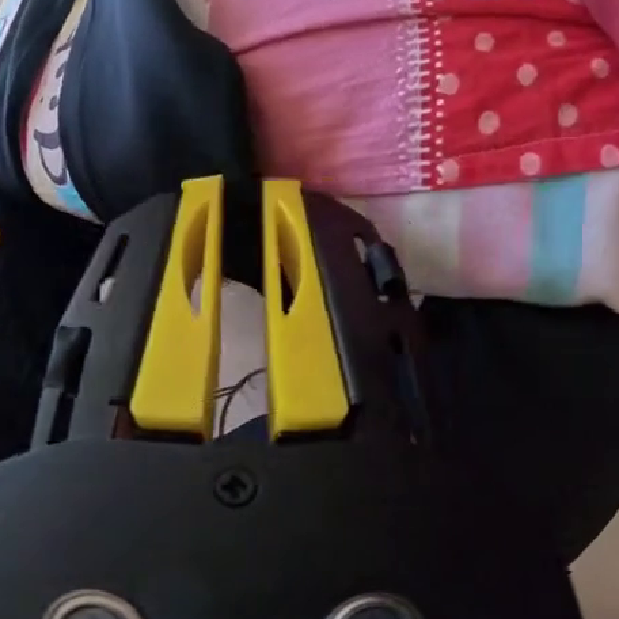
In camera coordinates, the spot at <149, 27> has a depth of 5.9 inches.
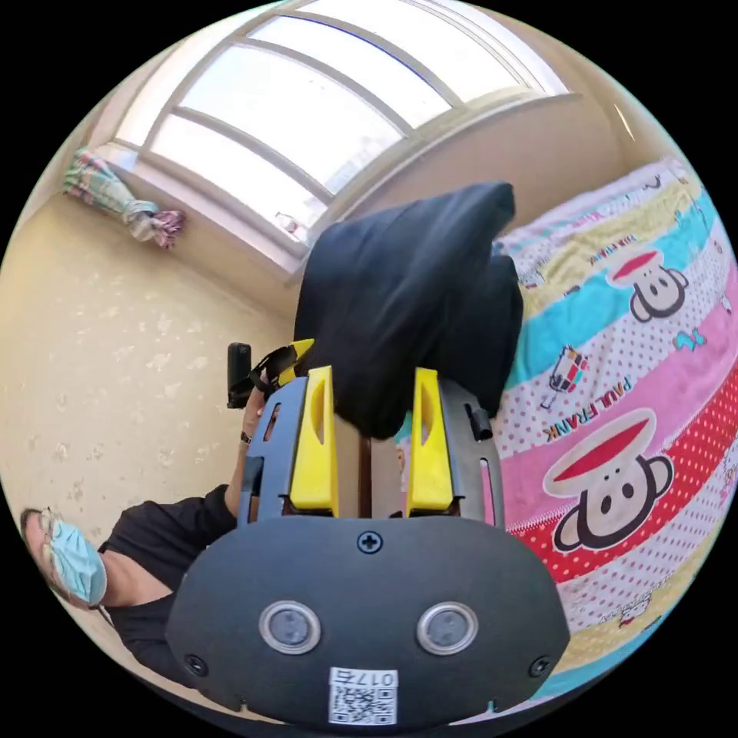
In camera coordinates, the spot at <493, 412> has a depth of 12.0 inches.
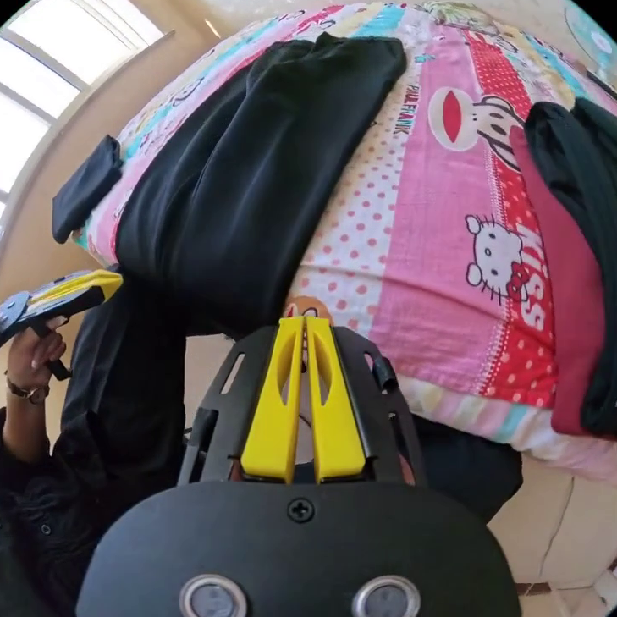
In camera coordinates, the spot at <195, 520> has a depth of 1.4 inches.
